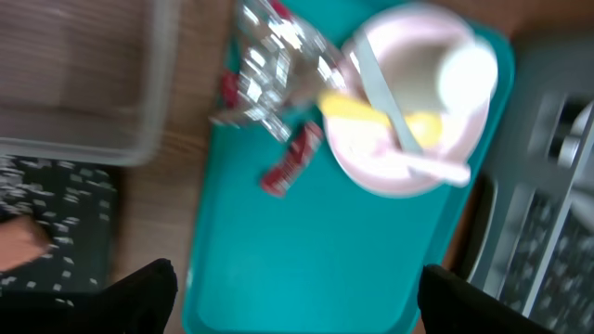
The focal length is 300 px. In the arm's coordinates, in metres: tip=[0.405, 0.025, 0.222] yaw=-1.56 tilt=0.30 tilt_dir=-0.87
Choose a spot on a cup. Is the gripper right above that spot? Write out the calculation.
Cup: pixel (464, 69)
Going straight down, the gripper lands at: (245, 144)
Error right in the picture ≈ 0.164 m
Error up in the picture ≈ 0.071 m
Picture right, in the arm's axes = (cos(yaw), sin(yaw)) = (cos(-1.56), sin(-1.56)) = (0.011, -1.000)
Picture up, in the arm's axes = (-sin(yaw), cos(yaw)) = (1.000, 0.011)
Move = error right × picture right + error up × picture up = 0.164 × (0.011, -1.000) + 0.071 × (1.000, 0.011) = (0.073, -0.163) m
Target = tip + move = (0.405, 0.025) + (0.073, -0.163) = (0.478, -0.138) m
Distance to move = √(0.073² + (-0.163)²) = 0.179 m
Lined up (within 0.02 m)? 0.179 ≥ 0.02, so no
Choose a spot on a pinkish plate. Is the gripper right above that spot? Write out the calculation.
Pinkish plate: pixel (407, 106)
Going straight down, the gripper lands at: (245, 144)
Error right in the picture ≈ 0.150 m
Error up in the picture ≈ 0.039 m
Picture right, in the arm's axes = (cos(yaw), sin(yaw)) = (cos(-1.56), sin(-1.56)) = (0.011, -1.000)
Picture up, in the arm's axes = (-sin(yaw), cos(yaw)) = (1.000, 0.011)
Move = error right × picture right + error up × picture up = 0.150 × (0.011, -1.000) + 0.039 × (1.000, 0.011) = (0.041, -0.150) m
Target = tip + move = (0.405, 0.025) + (0.041, -0.150) = (0.446, -0.125) m
Distance to move = √(0.041² + (-0.150)²) = 0.156 m
Lined up (within 0.02 m)? 0.156 ≥ 0.02, so no
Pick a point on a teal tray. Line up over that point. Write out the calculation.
Teal tray: pixel (316, 242)
Going straight down, the gripper lands at: (245, 144)
Error right in the picture ≈ 0.077 m
Error up in the picture ≈ -0.119 m
Picture right, in the arm's axes = (cos(yaw), sin(yaw)) = (cos(-1.56), sin(-1.56)) = (0.011, -1.000)
Picture up, in the arm's axes = (-sin(yaw), cos(yaw)) = (1.000, 0.011)
Move = error right × picture right + error up × picture up = 0.077 × (0.011, -1.000) + (-0.119) × (1.000, 0.011) = (-0.118, -0.078) m
Target = tip + move = (0.405, 0.025) + (-0.118, -0.078) = (0.287, -0.053) m
Distance to move = √((-0.118)² + (-0.078)²) = 0.141 m
Lined up before the move (within 0.02 m)? 0.141 ≥ 0.02, so no
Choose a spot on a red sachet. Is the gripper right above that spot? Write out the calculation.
Red sachet: pixel (292, 162)
Going straight down, the gripper lands at: (245, 144)
Error right in the picture ≈ 0.045 m
Error up in the picture ≈ -0.016 m
Picture right, in the arm's axes = (cos(yaw), sin(yaw)) = (cos(-1.56), sin(-1.56)) = (0.011, -1.000)
Picture up, in the arm's axes = (-sin(yaw), cos(yaw)) = (1.000, 0.011)
Move = error right × picture right + error up × picture up = 0.045 × (0.011, -1.000) + (-0.016) × (1.000, 0.011) = (-0.016, -0.045) m
Target = tip + move = (0.405, 0.025) + (-0.016, -0.045) = (0.389, -0.020) m
Distance to move = √((-0.016)² + (-0.045)²) = 0.048 m
Lined up (within 0.02 m)? 0.048 ≥ 0.02, so no
